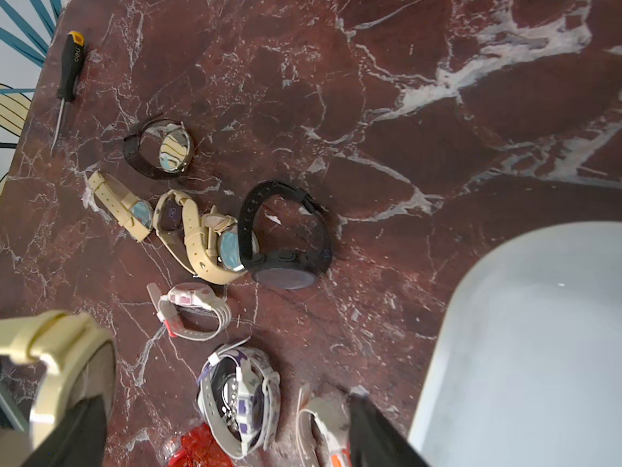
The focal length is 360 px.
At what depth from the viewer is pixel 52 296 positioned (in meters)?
0.379

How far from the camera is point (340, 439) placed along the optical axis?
22.1 cm

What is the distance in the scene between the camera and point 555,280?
0.216 metres

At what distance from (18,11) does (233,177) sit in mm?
519

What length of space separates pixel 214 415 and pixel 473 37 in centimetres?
28.9

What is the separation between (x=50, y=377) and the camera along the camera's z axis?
0.256 feet

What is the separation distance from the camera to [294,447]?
25.8cm

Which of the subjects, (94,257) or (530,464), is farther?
(94,257)

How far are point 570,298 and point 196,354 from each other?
0.789ft

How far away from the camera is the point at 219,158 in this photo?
314 mm

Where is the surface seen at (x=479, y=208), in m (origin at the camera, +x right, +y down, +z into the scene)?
(0.091, -0.015, 0.239)

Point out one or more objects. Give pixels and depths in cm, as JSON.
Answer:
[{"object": "watch", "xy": [59, 350], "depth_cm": 8.1}]

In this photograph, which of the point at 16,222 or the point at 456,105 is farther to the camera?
the point at 16,222

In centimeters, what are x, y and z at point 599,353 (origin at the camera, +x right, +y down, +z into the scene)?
(12.7, 5.0, 21.0)

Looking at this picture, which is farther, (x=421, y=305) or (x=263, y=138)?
(x=263, y=138)

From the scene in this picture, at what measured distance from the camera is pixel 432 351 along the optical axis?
9.35 inches

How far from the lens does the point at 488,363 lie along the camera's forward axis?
0.733 ft

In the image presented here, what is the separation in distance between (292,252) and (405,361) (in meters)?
0.088
